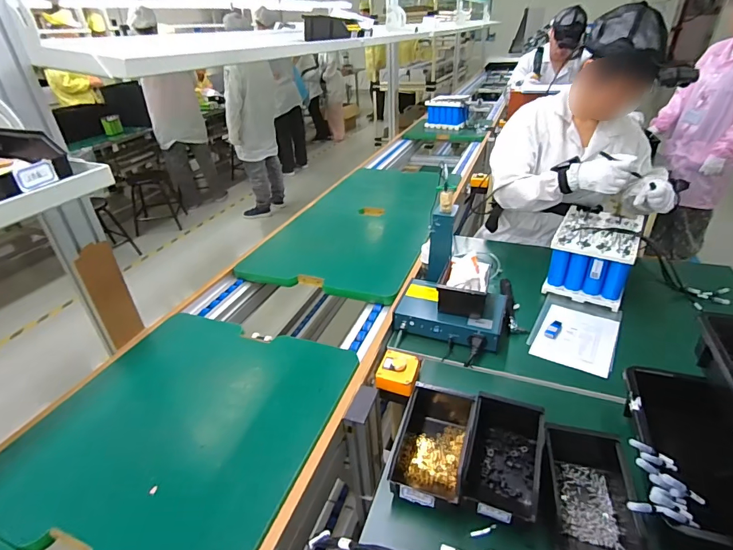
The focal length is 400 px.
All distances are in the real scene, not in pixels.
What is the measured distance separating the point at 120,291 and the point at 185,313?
0.153 metres

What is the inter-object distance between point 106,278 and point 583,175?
1117mm

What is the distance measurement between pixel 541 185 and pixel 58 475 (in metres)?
1.168

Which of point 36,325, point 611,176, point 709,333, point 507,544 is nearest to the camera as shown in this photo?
point 507,544

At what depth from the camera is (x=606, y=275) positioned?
0.957 m

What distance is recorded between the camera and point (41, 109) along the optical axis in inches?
26.97

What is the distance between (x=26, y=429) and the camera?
2.319ft

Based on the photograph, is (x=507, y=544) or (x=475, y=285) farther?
(x=475, y=285)

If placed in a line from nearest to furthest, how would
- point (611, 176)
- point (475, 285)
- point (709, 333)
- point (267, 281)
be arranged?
point (709, 333) → point (475, 285) → point (611, 176) → point (267, 281)

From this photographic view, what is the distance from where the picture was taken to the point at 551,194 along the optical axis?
3.514 ft

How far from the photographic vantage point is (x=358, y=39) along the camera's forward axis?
129.8 centimetres

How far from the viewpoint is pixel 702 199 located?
86.87 inches

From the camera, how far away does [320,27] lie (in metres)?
1.265

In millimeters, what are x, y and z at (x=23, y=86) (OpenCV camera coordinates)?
(-556, -306, 652)

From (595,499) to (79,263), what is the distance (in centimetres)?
97.2

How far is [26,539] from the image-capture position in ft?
1.804

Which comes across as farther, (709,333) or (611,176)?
(611,176)

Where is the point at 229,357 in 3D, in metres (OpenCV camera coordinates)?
(-0.291, 0.176, 0.856)

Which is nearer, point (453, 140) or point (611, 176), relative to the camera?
point (611, 176)

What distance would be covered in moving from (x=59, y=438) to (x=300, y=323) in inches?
35.78

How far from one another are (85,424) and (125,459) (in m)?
0.114

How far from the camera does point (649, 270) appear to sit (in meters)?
1.046

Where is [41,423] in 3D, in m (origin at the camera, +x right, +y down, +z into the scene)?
(-0.571, 0.260, 0.706)
